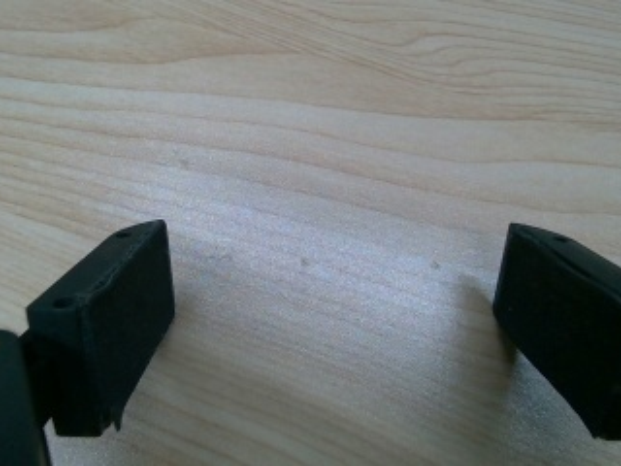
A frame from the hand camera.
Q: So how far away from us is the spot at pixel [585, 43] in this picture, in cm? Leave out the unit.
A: 14.8
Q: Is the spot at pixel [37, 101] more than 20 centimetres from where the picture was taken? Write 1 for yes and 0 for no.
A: 0
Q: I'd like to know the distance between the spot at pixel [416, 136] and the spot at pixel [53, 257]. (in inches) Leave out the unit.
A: 4.1
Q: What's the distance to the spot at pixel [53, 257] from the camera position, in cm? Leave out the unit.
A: 10.6
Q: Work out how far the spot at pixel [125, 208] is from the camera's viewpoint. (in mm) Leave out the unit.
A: 113
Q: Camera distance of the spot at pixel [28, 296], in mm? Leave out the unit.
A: 101
